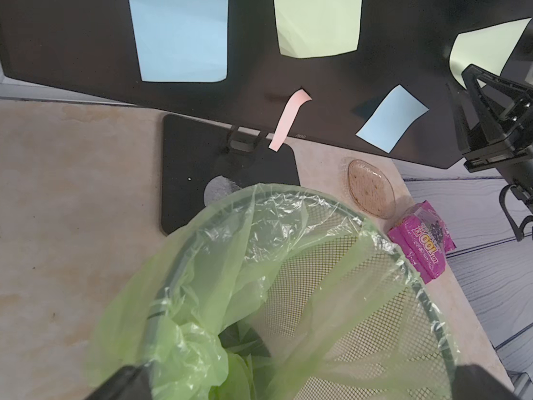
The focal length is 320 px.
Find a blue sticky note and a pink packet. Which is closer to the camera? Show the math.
Blue sticky note: pixel (178, 19), depth ≈ 26.5 cm
Pink packet: pixel (422, 234), depth ≈ 68.9 cm
Depths: 26.5 < 68.9
Closer: blue sticky note
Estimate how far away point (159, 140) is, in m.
0.503
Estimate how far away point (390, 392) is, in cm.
27.1
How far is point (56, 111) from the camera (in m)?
0.440
